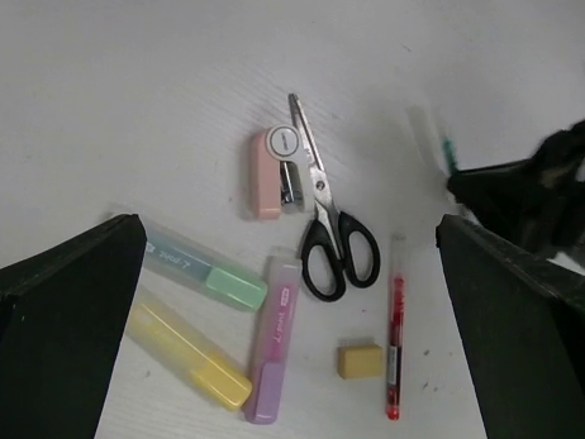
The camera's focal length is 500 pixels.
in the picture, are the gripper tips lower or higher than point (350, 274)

Higher.

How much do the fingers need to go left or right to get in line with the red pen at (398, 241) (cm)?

Right 7.7 cm.

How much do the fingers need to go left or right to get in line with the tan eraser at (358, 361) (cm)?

Right 4.3 cm.

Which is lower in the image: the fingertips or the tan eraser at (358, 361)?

The tan eraser at (358, 361).

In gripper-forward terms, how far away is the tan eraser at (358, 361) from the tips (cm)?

4.2 cm.

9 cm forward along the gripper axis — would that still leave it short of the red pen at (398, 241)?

Yes.

